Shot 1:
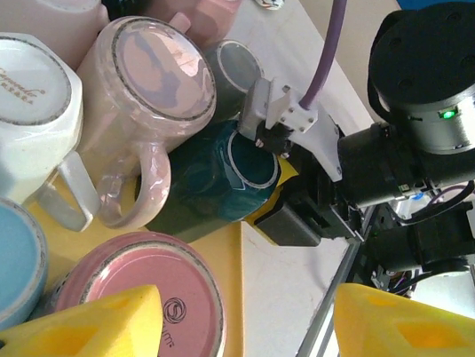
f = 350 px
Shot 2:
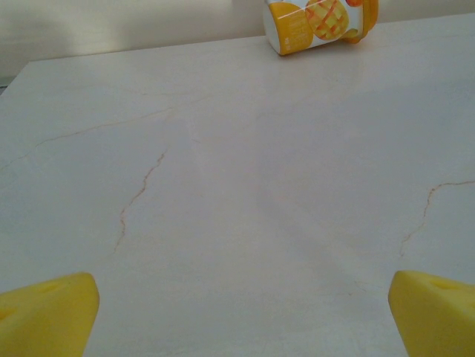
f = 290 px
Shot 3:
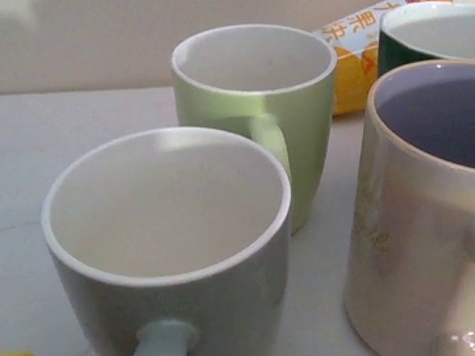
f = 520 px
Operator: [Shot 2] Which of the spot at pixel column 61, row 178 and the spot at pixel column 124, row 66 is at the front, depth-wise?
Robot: The spot at pixel column 61, row 178 is in front.
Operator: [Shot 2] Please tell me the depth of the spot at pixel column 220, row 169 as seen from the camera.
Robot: Roughly 0.235 metres from the viewpoint.
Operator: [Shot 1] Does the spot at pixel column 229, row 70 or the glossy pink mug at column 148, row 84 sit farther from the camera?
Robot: The spot at pixel column 229, row 70, it's more distant.
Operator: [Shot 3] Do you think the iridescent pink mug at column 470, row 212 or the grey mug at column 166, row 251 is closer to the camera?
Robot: I'd say the iridescent pink mug.
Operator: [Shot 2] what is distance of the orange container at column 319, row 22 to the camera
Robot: 0.324 metres from the camera.
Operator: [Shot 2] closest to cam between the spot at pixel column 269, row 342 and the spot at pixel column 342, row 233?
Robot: The spot at pixel column 269, row 342 is closer to the camera.
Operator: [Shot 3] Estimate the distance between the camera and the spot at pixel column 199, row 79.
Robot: 0.272 metres from the camera.
